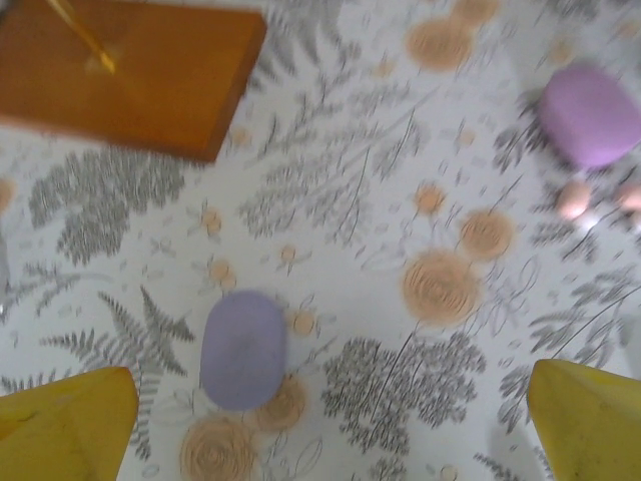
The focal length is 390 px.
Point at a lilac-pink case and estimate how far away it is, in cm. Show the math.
Position in the image: (593, 114)
Endpoints: (552, 77), (623, 154)
Apparent size = √((623 − 552)² + (154 − 77)²) = 105 px
Real size ≈ 5.8 cm
Distance = focal length × real size ÷ apparent size = 390 × 5.8 ÷ 105 = 21.5 cm
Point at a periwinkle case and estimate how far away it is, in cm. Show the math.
Position in the image: (242, 349)
Endpoints: (239, 410), (248, 289)
Apparent size = √((248 − 239)² + (410 − 289)²) = 121 px
Real size ≈ 5.8 cm
Distance = focal length × real size ÷ apparent size = 390 × 5.8 ÷ 121 = 18.7 cm
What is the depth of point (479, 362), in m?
0.201
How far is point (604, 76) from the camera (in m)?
0.219
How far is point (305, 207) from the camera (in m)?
0.243
